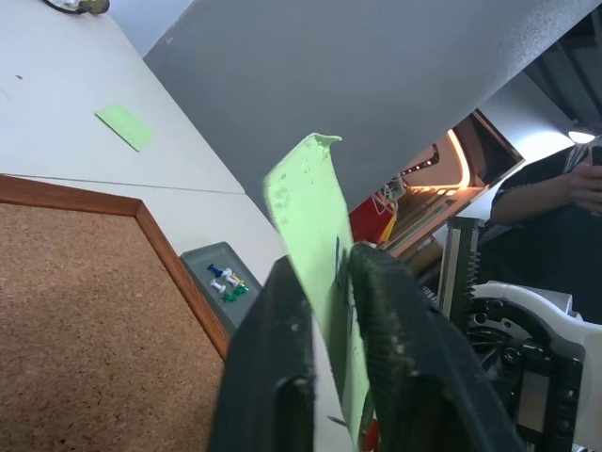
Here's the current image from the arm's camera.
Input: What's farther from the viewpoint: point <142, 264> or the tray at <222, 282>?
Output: That's the tray at <222, 282>.
